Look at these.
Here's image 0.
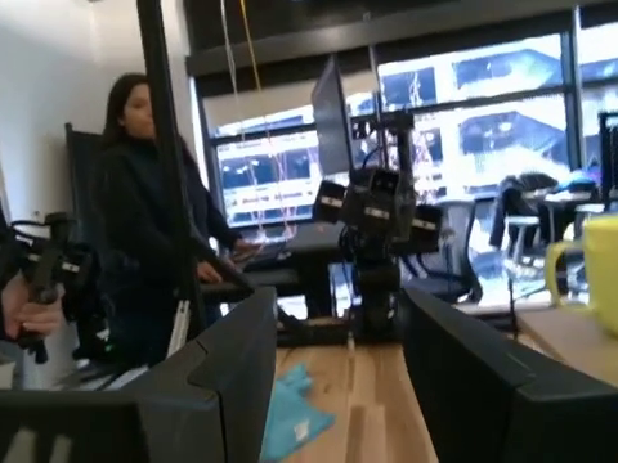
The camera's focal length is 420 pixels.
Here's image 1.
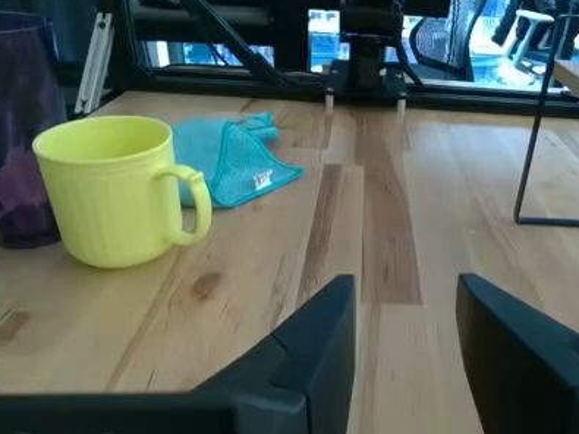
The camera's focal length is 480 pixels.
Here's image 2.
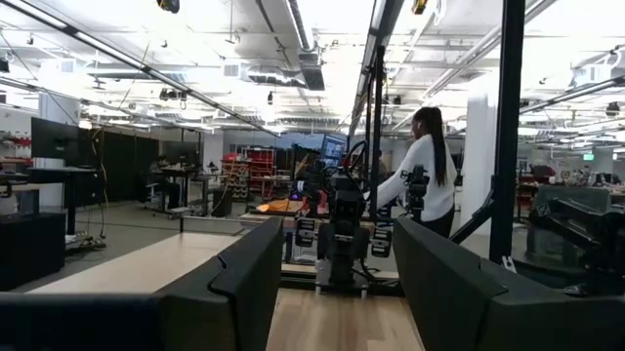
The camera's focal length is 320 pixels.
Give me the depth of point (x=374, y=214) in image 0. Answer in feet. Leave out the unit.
2.0

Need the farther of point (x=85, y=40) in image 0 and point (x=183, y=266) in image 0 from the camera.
point (x=85, y=40) in image 0

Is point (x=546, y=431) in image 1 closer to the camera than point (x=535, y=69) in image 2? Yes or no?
yes

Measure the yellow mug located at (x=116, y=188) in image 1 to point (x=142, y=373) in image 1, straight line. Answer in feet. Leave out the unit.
0.4

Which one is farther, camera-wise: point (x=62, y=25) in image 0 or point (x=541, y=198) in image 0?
point (x=62, y=25) in image 0

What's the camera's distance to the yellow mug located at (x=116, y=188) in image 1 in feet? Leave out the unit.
1.1

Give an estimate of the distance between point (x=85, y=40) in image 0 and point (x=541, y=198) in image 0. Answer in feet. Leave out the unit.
12.7

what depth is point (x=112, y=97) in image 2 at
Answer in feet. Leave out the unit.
16.1

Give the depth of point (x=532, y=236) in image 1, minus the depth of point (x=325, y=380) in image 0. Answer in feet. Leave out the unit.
-0.8

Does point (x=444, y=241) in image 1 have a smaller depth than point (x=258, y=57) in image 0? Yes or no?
yes

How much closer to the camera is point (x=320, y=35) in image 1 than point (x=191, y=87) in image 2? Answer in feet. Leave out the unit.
12.6

